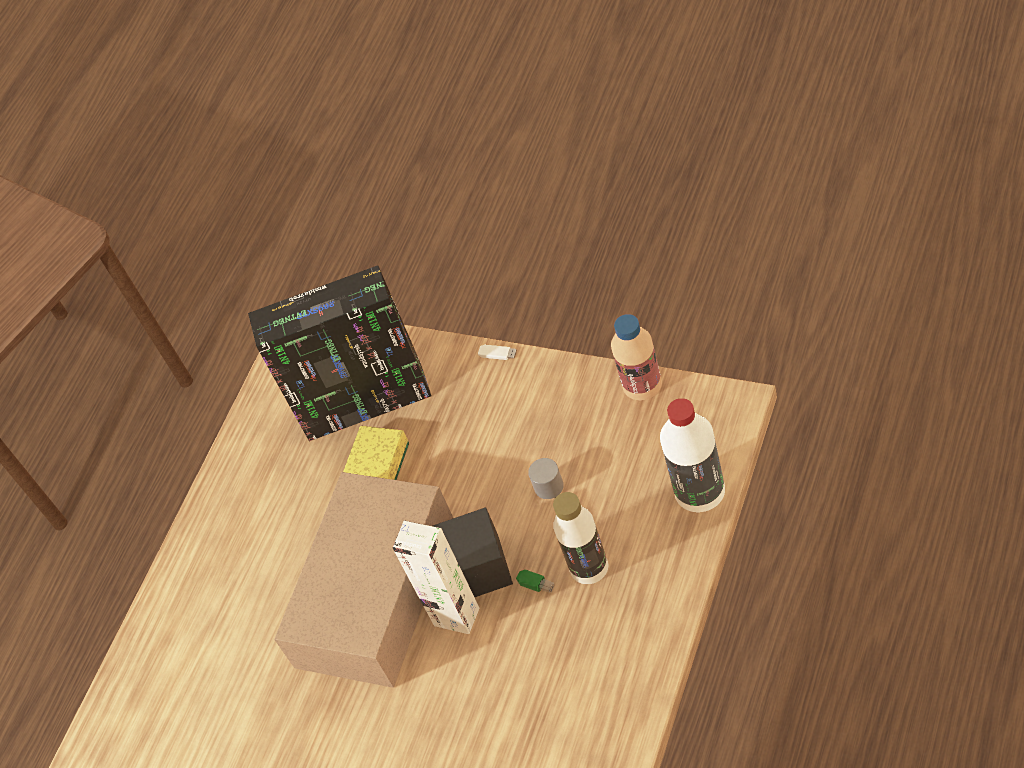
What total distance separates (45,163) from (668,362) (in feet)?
5.28

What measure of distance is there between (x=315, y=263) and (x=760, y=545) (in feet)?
3.84

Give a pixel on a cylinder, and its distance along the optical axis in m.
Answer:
(546,478), 2.100 m

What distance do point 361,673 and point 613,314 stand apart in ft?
4.91

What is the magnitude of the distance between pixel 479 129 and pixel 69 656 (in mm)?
1407

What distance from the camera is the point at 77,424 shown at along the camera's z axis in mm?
3512

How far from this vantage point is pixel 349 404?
2222mm

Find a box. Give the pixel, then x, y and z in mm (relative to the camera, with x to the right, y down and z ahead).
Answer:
(436, 576), at (-84, 215, 1932)

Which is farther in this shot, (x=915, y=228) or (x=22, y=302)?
(x=915, y=228)

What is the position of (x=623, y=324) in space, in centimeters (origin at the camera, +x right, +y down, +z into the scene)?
(13.5, -7.2, 209.8)

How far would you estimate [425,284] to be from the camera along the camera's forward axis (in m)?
3.53

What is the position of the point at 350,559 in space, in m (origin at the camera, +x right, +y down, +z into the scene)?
(-0.191, 0.207, 2.045)

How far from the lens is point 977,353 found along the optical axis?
10.343 feet

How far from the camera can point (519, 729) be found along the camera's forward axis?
1.96 meters

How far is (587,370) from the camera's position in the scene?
2228 mm

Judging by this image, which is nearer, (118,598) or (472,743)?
(472,743)

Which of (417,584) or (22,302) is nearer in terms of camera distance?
(417,584)

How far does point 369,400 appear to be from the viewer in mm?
2227

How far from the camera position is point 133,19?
4.22m
